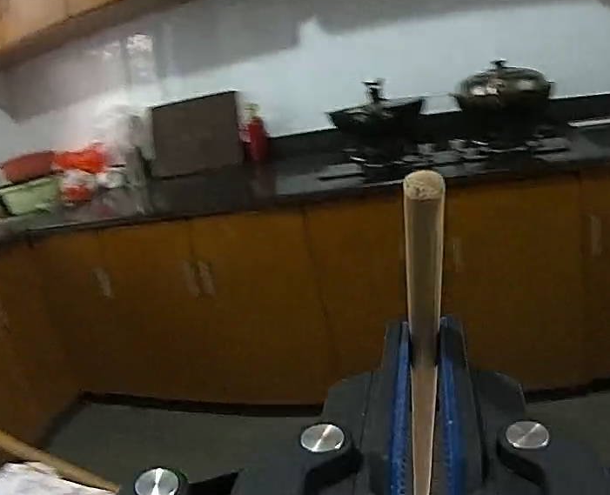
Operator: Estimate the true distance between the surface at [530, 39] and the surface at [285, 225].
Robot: I get 1.1 meters.
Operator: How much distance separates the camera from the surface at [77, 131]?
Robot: Its depth is about 2.4 meters.
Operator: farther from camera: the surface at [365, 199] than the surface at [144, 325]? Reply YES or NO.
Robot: NO
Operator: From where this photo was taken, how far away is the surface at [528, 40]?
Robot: It's about 1.7 meters away.
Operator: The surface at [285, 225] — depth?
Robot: The camera is 1.5 meters from the surface at [285, 225].
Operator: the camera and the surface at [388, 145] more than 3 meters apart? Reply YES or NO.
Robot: NO
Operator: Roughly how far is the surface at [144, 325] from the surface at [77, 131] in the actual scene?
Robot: ~1.1 meters
